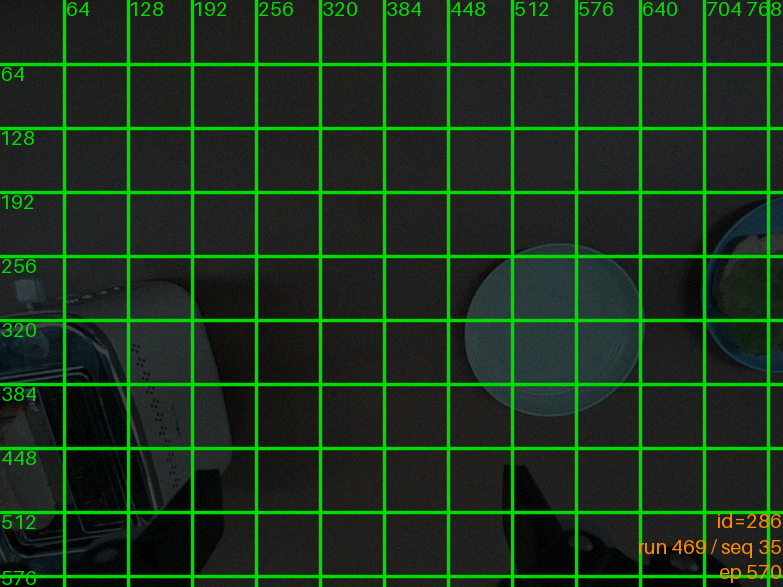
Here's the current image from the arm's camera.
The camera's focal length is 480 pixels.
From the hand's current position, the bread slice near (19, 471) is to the left.
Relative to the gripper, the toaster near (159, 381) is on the left.
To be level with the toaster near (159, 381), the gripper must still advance 26.6 centimetres.
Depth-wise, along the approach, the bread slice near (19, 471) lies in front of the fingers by 19.4 centimetres.
